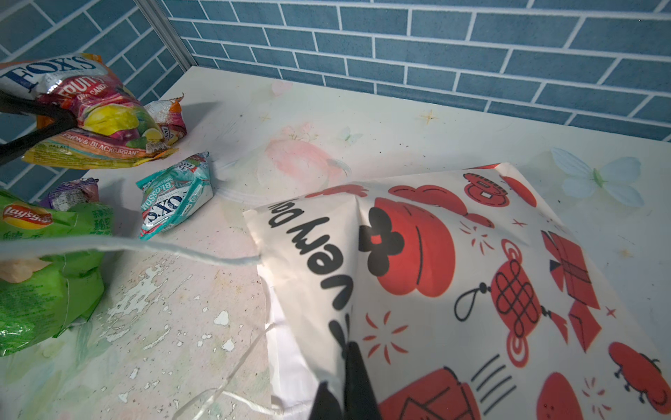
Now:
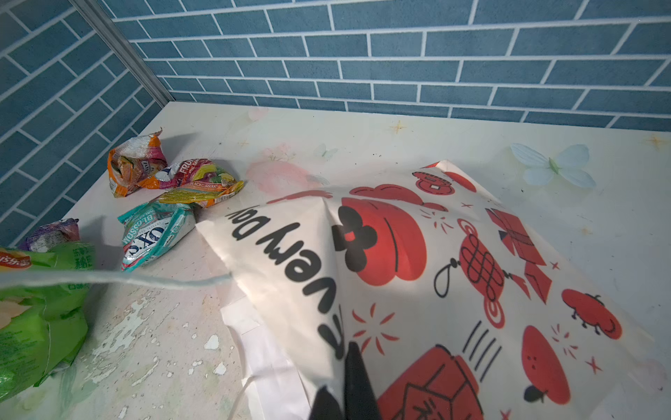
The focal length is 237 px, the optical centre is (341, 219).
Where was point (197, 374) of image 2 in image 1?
[206, 347]
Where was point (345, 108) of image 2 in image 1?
[373, 91]
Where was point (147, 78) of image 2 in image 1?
[171, 39]
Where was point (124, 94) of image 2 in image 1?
[148, 54]
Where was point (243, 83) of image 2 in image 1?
[268, 53]
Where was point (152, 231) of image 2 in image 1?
[170, 199]
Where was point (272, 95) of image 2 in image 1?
[298, 68]
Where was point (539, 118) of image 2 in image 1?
[587, 123]
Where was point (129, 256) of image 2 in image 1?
[148, 223]
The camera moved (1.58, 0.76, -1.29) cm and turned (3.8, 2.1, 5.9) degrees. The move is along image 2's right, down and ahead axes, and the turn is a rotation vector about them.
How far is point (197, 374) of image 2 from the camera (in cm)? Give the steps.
Same point in image 1: (206, 347)
Lens distortion: small, but non-square pixels can throw off triangulation
Depth ~ 30.1 cm
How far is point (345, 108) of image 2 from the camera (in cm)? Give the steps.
Same point in image 1: (373, 91)
Lens distortion: small, but non-square pixels can throw off triangulation
Depth ~ 52.3 cm
